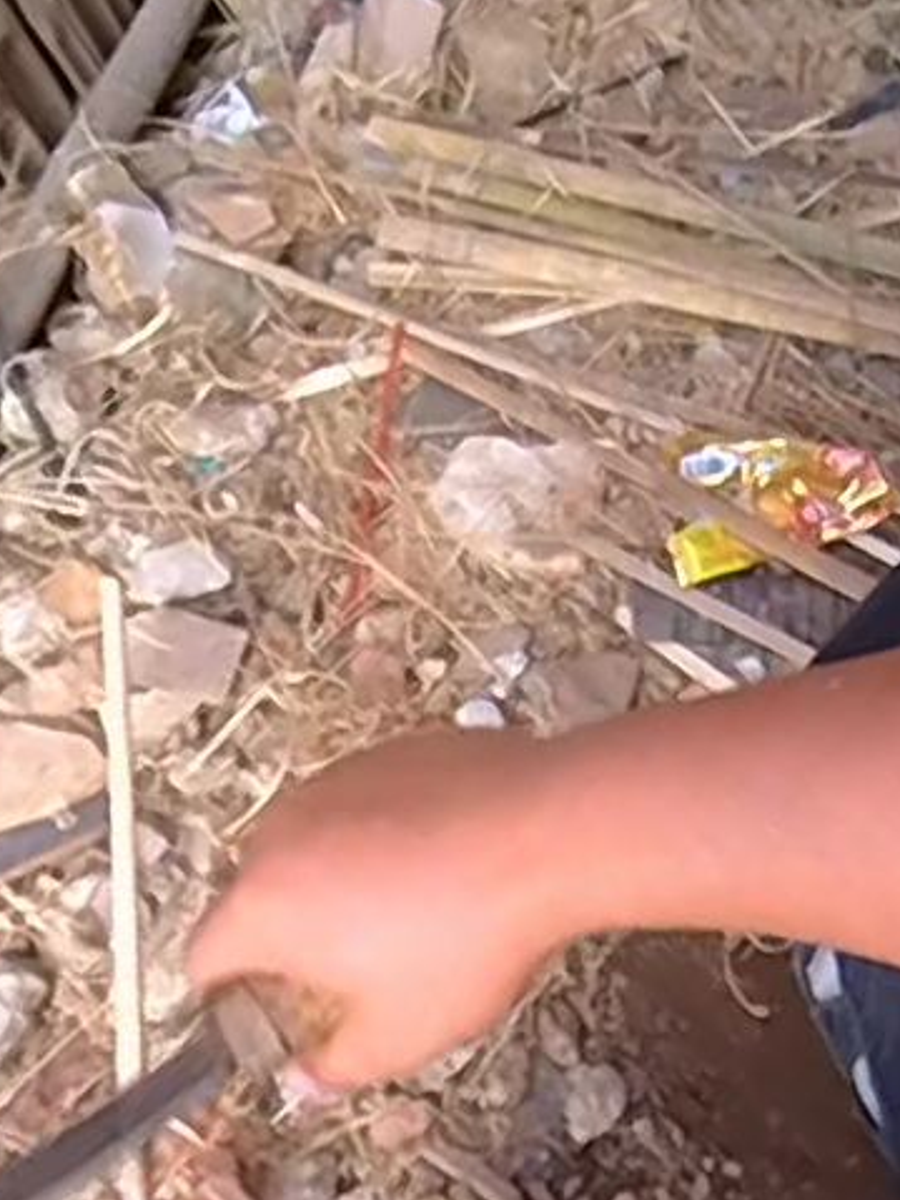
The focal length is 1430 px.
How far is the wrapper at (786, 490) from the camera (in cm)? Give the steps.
Opposite edges: (678, 471), (896, 502)
Physical span ≈ 14.3 cm
Apparent span = √((896 - 678)² + (502 - 471)²) = 220 px
Distance from the camera = focal length · physical span / apparent span = 1430 · 14.3 / 220 = 93.0 cm
